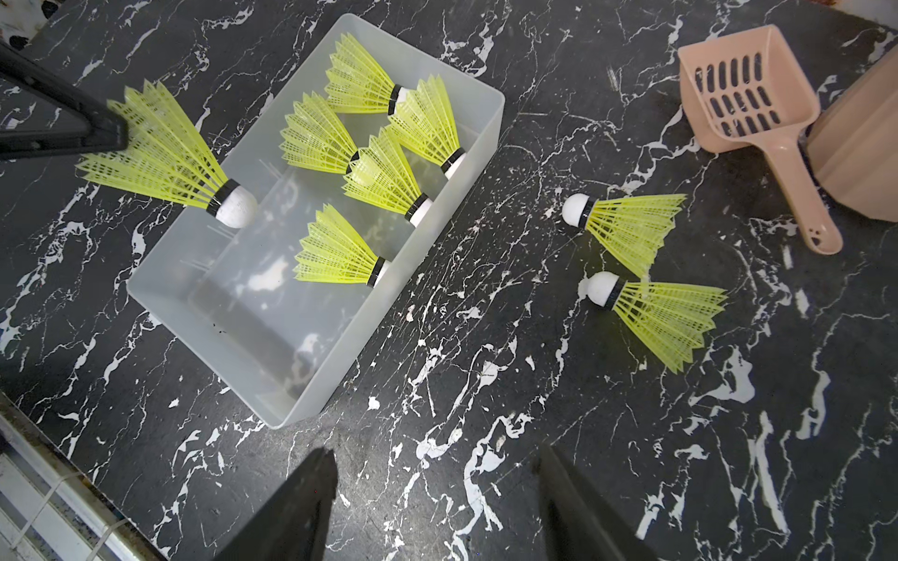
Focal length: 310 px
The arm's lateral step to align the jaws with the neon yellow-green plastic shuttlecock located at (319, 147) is 10 cm to the left.
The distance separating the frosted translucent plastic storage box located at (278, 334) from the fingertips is 24 cm.
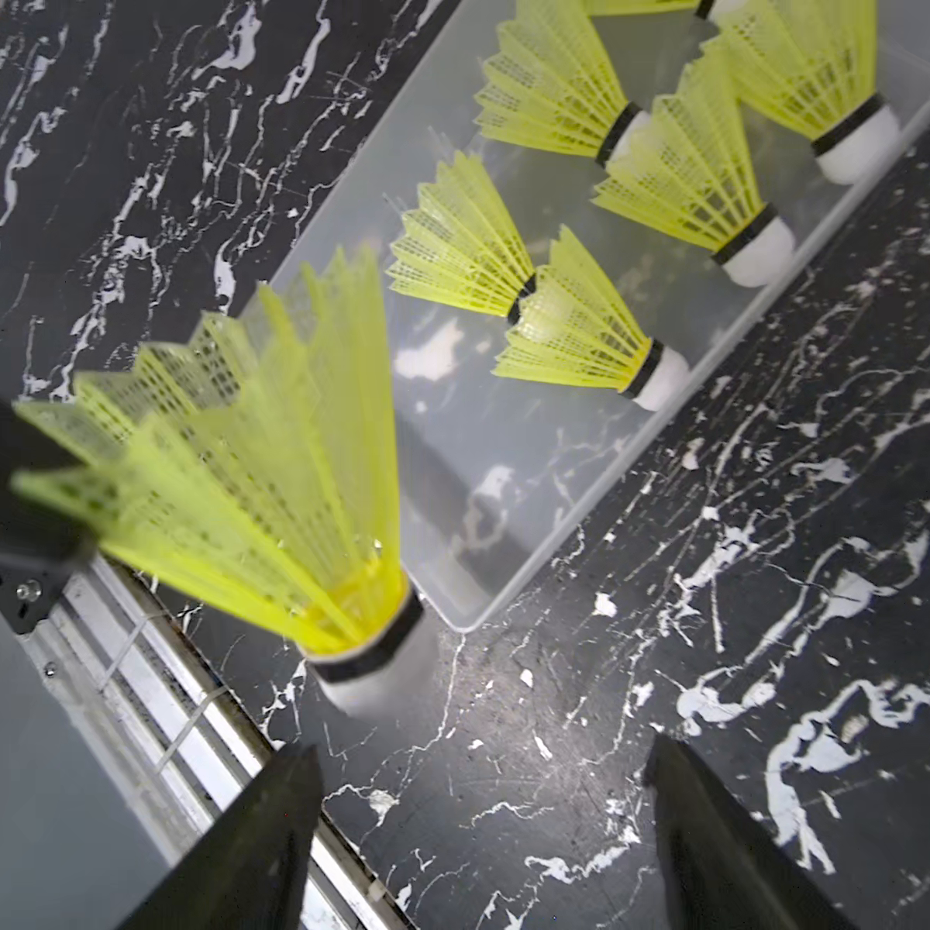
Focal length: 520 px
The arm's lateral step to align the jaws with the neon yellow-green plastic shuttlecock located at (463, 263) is 1 cm to the left.
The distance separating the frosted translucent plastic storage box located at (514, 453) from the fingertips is 18 cm.
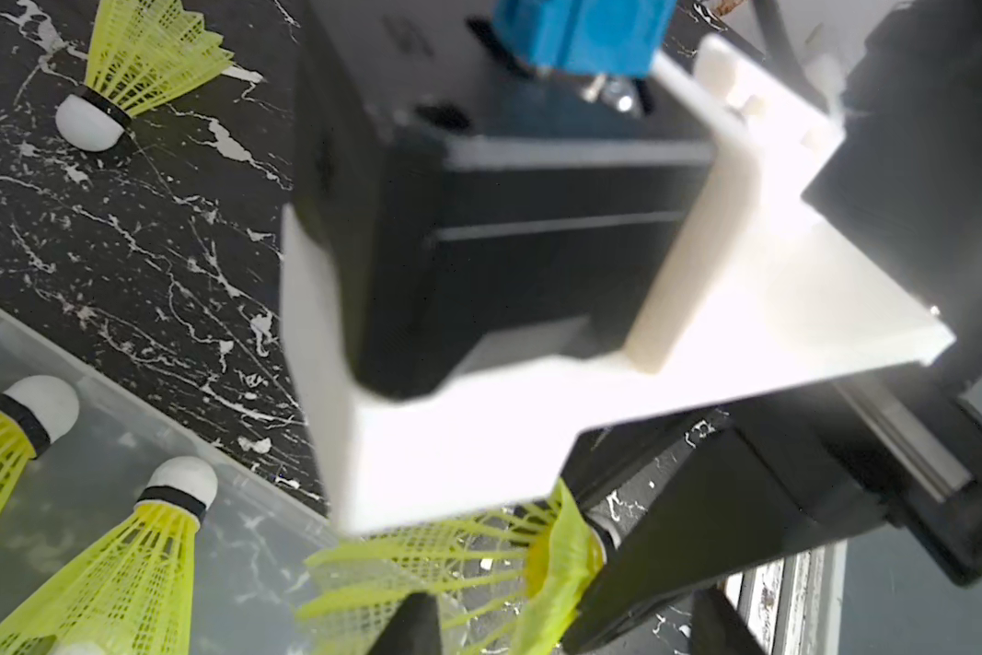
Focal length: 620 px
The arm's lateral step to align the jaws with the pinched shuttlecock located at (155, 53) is 20 cm to the left.
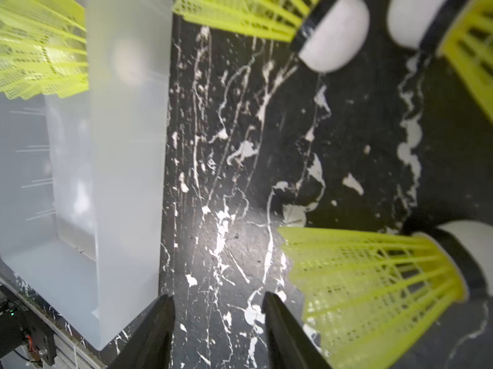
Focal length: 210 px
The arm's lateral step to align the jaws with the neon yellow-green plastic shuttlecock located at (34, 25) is 11 cm to the left.
